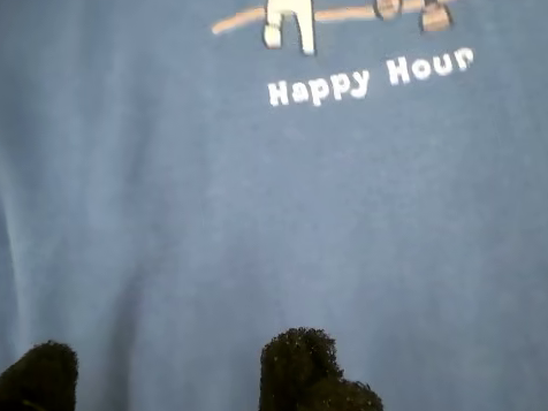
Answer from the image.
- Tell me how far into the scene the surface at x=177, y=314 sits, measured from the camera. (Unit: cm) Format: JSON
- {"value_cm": 15.0}
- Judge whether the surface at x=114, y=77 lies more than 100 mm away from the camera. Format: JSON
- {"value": true}
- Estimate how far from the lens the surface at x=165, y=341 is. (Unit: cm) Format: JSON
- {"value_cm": 14.8}
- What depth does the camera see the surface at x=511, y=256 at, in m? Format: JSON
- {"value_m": 0.146}
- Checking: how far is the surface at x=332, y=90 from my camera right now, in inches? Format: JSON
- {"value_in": 6.5}
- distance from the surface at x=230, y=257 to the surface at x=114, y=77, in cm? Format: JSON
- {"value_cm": 9.9}
